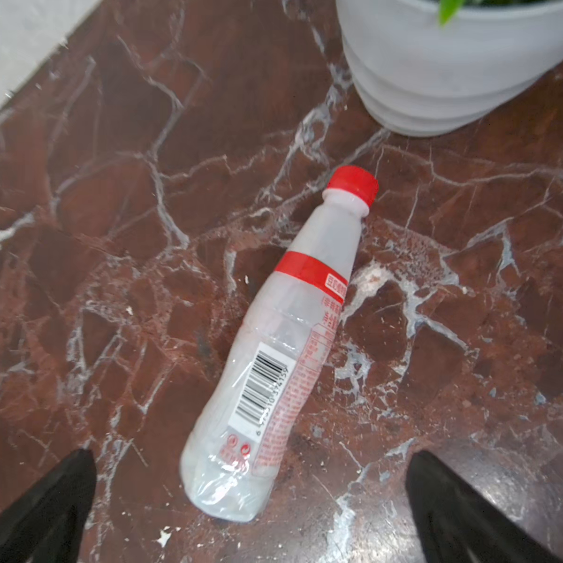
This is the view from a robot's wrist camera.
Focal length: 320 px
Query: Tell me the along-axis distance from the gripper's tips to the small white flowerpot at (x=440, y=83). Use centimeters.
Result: About 9.8 cm
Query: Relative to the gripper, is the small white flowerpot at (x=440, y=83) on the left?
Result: No
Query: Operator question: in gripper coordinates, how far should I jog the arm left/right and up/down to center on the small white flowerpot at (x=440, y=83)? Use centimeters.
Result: 8.3 cm right, 9.9 cm up
